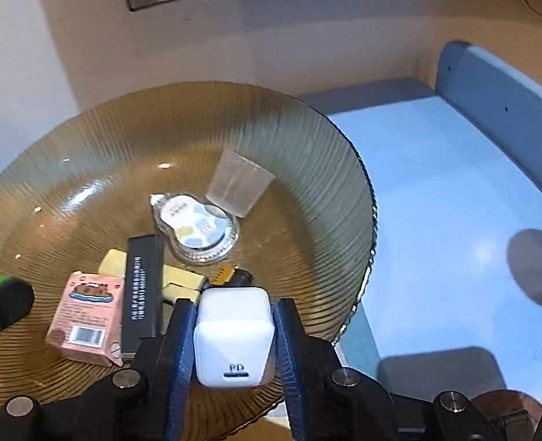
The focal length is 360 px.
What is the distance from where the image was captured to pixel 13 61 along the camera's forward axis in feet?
0.860

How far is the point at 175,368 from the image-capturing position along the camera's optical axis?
0.267ft

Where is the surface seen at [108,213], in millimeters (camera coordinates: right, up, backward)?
(-132, 6, -271)

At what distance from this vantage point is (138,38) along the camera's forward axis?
30.0 centimetres

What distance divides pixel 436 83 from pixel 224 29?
0.271m

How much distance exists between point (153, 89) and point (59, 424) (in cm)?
26.3

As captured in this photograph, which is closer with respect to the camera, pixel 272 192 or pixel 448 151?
pixel 272 192

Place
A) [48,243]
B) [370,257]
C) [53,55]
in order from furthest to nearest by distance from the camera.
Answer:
[53,55] → [48,243] → [370,257]

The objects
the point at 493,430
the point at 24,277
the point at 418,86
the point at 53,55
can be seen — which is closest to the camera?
the point at 493,430

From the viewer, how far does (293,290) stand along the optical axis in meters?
0.220

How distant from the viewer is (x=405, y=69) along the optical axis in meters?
0.423

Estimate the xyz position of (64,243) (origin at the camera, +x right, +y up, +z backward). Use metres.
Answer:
(-0.165, -0.019, -0.253)

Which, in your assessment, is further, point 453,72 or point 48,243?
point 453,72

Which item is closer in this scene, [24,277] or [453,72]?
[24,277]

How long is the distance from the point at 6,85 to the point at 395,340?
0.414 metres

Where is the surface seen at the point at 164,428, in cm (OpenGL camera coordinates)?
(-2.1, -4.3, -6.3)

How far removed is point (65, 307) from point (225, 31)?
11.52 inches

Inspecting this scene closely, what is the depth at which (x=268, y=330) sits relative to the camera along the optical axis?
10.9 centimetres

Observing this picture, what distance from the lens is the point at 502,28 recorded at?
406 millimetres

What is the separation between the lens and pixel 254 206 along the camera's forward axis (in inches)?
10.12

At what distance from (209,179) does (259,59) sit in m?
0.170

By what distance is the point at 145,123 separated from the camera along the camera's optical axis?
27.4 cm

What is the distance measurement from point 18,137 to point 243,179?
10.94 inches
